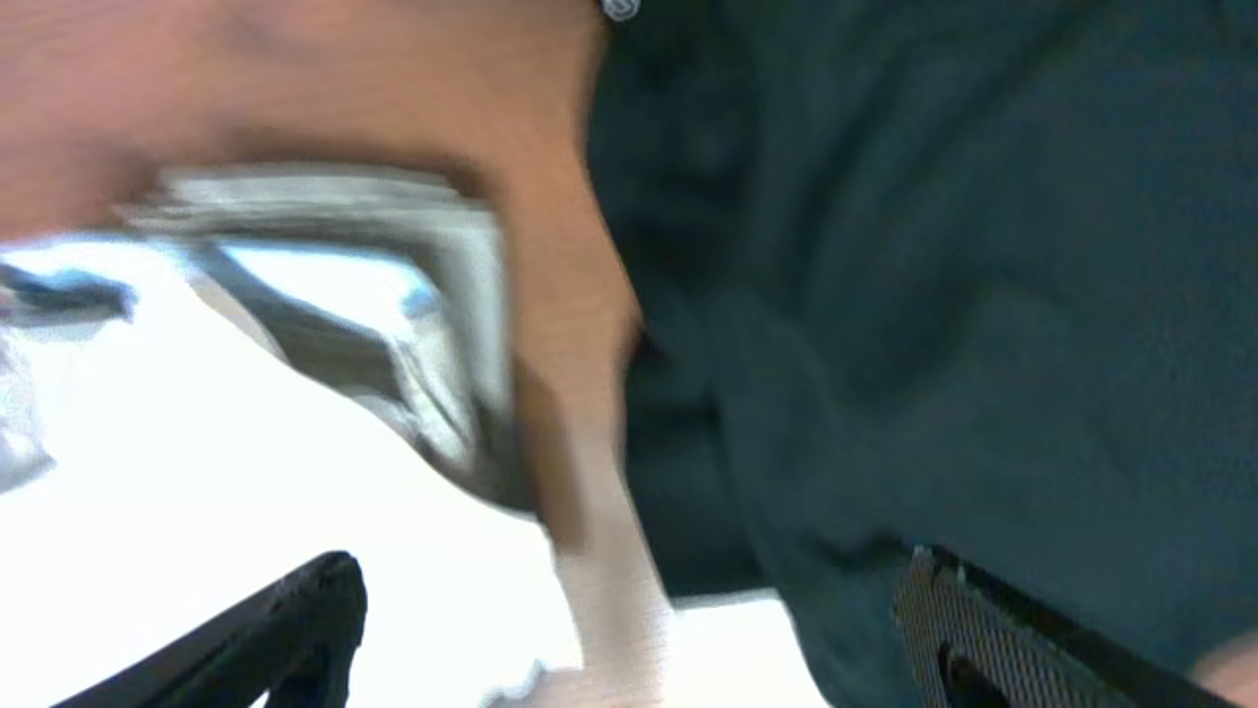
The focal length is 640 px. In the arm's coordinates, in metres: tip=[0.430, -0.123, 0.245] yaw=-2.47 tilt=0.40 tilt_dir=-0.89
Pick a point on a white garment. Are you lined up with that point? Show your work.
White garment: at (228, 472)
Spot straight below the gripper: (633, 390)
Error right in the picture ≈ -0.162 m
Error up in the picture ≈ -0.023 m
Picture right, in the arm's axes = (cos(yaw), sin(yaw)) = (cos(-2.47), sin(-2.47)) = (-0.783, -0.622)
Picture up, in the arm's axes = (-sin(yaw), cos(yaw)) = (0.622, -0.783)
Move = error right × picture right + error up × picture up = -0.162 × (-0.783, -0.622) + (-0.023) × (0.622, -0.783) = (0.113, 0.119) m
New position = tip + move = (0.430, -0.123) + (0.113, 0.119) = (0.543, -0.004) m
Length of the move = √(0.113² + 0.119²) = 0.164 m
Lined up (within 0.02 m)? 0.164 ≥ 0.02, so no
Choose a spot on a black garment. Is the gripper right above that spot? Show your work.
Black garment: at (928, 187)
Spot straight below the gripper: (633, 390)
Error right in the picture ≈ 0.154 m
Error up in the picture ≈ 0.109 m
Picture right, in the arm's axes = (cos(yaw), sin(yaw)) = (cos(-2.47), sin(-2.47)) = (-0.783, -0.622)
Picture up, in the arm's axes = (-sin(yaw), cos(yaw)) = (0.622, -0.783)
Move = error right × picture right + error up × picture up = 0.154 × (-0.783, -0.622) + 0.109 × (0.622, -0.783) = (-0.053, -0.181) m
New position = tip + move = (0.430, -0.123) + (-0.053, -0.181) = (0.377, -0.304) m
Length of the move = √((-0.053)² + (-0.181)²) = 0.189 m
Lined up (within 0.02 m)? 0.189 ≥ 0.02, so no
